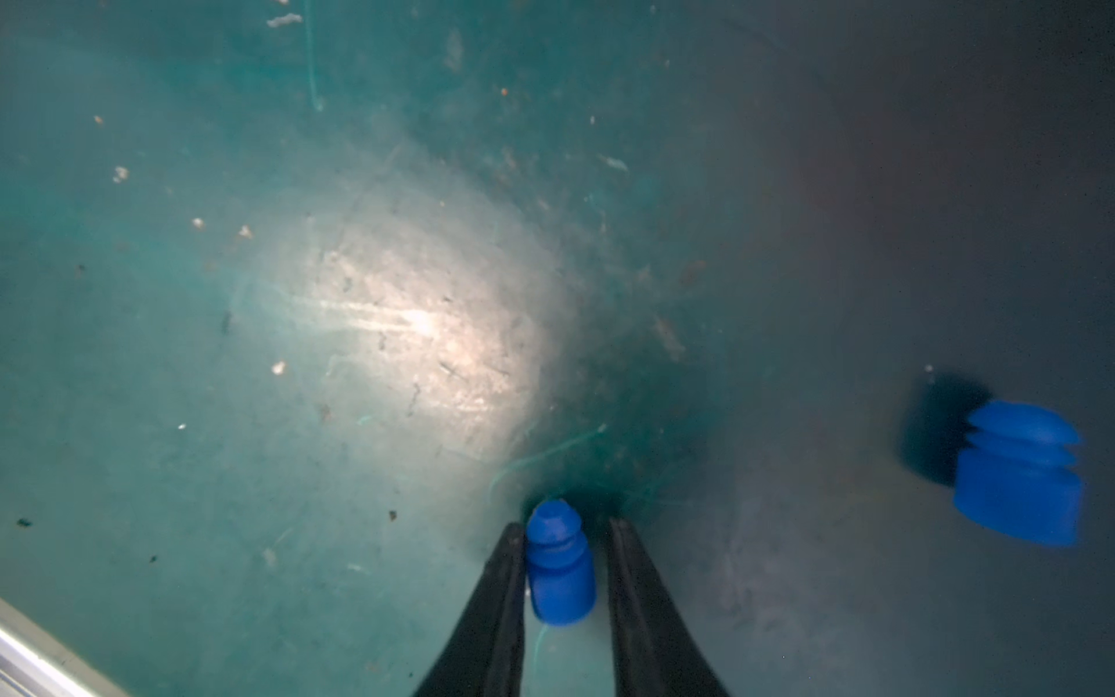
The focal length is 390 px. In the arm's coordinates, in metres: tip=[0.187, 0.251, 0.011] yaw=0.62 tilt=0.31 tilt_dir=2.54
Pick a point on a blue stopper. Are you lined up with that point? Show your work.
Blue stopper: at (559, 557)
Where the gripper would land: (560, 549)
Gap right in the image ≈ 0.001 m
Gap up in the image ≈ 0.005 m (measured in the arm's xy plane; from this camera angle, the point appears below the landing spot)
Image right, in the arm's axes = (cos(yaw), sin(yaw)) = (cos(0.62), sin(0.62)) = (0.814, 0.581)
Image up, in the arm's axes = (-sin(yaw), cos(yaw)) = (-0.581, 0.814)
Move = gap right × image right + gap up × image up = 0.001 × (0.814, 0.581) + 0.005 × (-0.581, 0.814) = (-0.002, 0.005) m
New position = tip + move = (0.187, 0.251) + (-0.002, 0.005) = (0.185, 0.256) m
Length of the move = √((-0.002)² + 0.005²) = 0.005 m
Lined up (within 0.02 m)? 0.005 < 0.02, so yes
